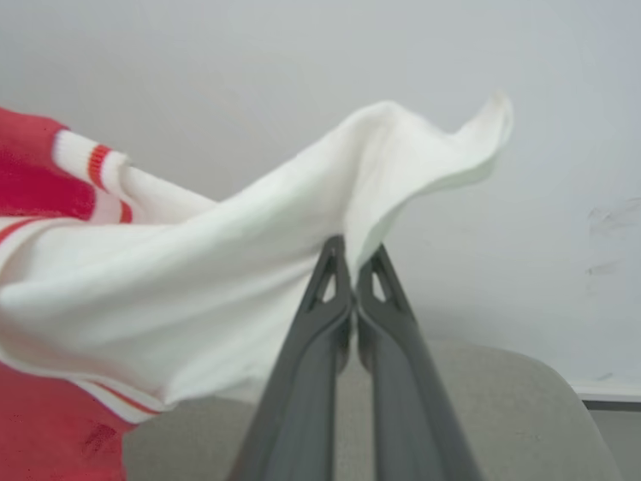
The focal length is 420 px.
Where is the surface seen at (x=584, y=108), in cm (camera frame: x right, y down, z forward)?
(29.6, -14.9, 43.9)

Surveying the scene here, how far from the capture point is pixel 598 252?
0.570m

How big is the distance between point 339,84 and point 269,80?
73mm

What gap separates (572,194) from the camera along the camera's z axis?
51.0 cm

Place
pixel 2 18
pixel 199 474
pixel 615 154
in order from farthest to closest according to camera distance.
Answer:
1. pixel 615 154
2. pixel 2 18
3. pixel 199 474

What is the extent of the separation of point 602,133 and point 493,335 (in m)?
0.363

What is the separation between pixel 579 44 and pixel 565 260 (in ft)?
1.011

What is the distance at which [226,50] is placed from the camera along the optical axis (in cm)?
41.6

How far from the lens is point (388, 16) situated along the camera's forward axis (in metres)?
0.391

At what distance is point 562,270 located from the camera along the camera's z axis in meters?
0.592

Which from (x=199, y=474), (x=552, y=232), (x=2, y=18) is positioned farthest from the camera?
(x=552, y=232)

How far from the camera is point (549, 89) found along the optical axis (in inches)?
16.87

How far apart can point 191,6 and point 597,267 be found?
62.6cm

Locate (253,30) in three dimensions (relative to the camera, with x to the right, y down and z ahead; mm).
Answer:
(-65, -205, 403)

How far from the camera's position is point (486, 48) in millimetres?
405

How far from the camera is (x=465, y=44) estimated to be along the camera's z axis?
0.404m

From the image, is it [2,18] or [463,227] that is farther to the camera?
[463,227]

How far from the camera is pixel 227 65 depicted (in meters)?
0.424

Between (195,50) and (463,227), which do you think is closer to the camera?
(195,50)

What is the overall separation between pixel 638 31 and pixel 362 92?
0.290m

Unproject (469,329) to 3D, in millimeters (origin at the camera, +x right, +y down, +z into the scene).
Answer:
(244, 146, 675)

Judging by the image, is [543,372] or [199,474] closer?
[199,474]

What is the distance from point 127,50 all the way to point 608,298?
29.05 inches
